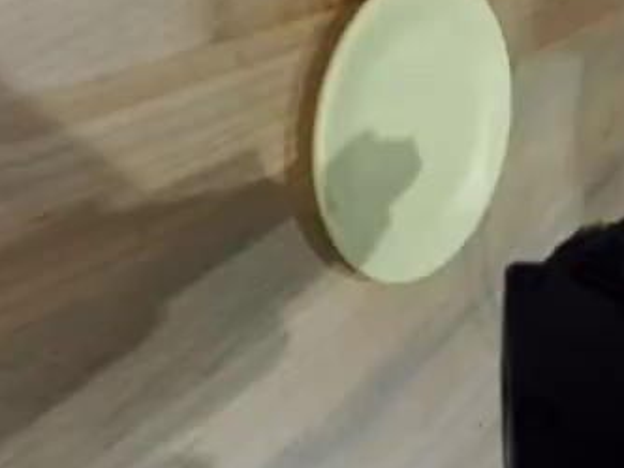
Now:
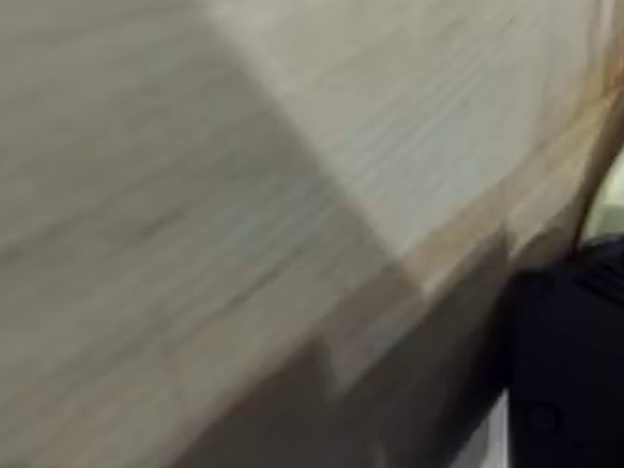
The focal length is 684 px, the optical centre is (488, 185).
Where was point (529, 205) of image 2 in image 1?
[221, 90]
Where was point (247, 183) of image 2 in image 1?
out of view
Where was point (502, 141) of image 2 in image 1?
[151, 22]
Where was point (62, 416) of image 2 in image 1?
out of view
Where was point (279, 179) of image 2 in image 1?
out of view
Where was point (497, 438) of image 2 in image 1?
[253, 305]
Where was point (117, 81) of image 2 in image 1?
out of view
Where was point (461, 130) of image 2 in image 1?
[75, 1]
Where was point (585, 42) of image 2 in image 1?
out of view
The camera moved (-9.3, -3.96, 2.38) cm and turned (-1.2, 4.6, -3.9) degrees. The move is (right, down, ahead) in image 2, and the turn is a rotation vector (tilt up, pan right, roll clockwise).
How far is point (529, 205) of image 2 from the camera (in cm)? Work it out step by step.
Match in image 1: (221, 90)
Lens distortion: small
With the camera's turn undone = (221, 90) rotated by (1.2, -4.6, 3.9) degrees = (162, 51)
Parallax in x = 162 - 529 = -367 px
Pixels from centre = 162 - 488 = -326 px
Depth = (focal length * move right - pixels from centre * move ahead) / parallax = (684 * (-9.3) - (-326) * 2.38) / (-367) = (-6361.2 - (-775.88)) / (-367) = -5585.32 / (-367) = 15.2 cm
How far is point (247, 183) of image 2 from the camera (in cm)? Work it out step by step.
Match in image 1: out of view, so can't triangulate
Depth by eye ≈ 7.4 cm
